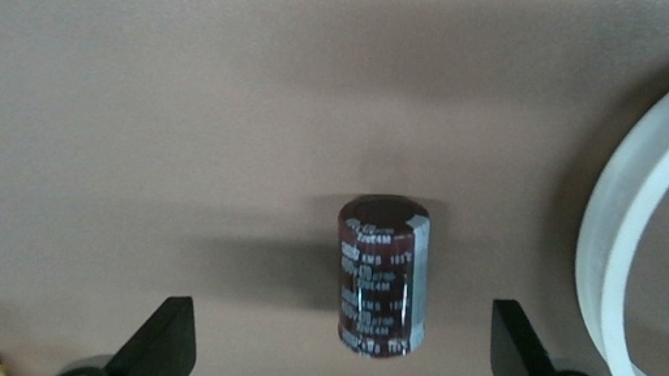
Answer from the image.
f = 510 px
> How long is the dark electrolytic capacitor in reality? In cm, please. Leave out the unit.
5
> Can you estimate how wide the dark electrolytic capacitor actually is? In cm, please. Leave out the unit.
3
